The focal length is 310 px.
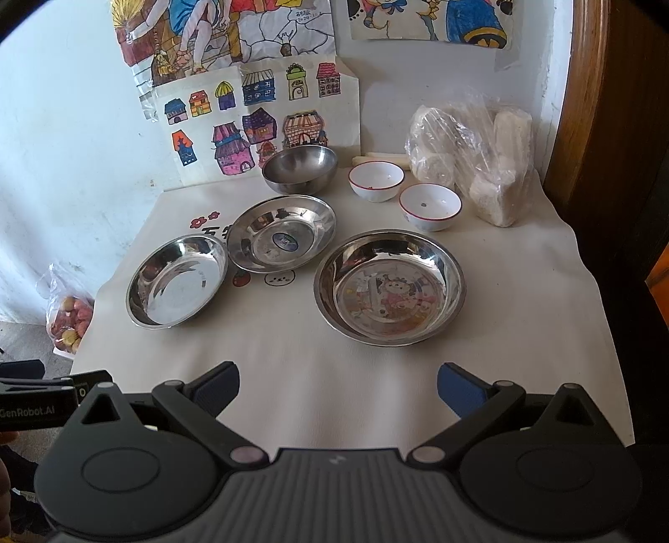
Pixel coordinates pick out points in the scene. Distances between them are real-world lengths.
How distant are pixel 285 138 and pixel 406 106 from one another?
22.2 cm

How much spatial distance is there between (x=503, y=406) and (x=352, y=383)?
9.33 inches

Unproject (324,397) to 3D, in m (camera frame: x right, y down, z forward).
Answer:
(-0.014, 0.105, 0.291)

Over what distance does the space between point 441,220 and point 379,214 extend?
0.105m

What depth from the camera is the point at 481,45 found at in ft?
1.127

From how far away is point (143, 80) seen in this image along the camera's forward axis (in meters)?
0.387

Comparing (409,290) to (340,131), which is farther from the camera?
(340,131)

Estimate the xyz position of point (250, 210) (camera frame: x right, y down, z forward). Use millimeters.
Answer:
(-137, -124, 458)

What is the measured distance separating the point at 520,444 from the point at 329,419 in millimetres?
245

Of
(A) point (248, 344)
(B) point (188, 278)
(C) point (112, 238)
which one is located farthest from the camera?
(C) point (112, 238)

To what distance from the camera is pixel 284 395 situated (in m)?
0.297

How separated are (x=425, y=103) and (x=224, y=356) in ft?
1.623

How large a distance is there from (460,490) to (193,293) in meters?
0.416

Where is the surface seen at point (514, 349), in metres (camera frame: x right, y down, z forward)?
(0.190, 0.065, 0.293)

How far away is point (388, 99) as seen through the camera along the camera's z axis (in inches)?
17.59

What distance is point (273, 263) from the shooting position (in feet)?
1.346

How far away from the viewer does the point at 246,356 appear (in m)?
0.328

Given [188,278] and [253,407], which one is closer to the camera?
[253,407]

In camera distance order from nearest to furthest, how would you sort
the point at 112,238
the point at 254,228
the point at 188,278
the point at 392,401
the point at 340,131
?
the point at 392,401, the point at 188,278, the point at 254,228, the point at 340,131, the point at 112,238

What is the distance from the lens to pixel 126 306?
0.356m

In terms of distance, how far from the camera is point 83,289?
90.7cm

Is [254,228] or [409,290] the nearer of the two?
[409,290]

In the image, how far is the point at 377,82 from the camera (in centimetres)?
42.4
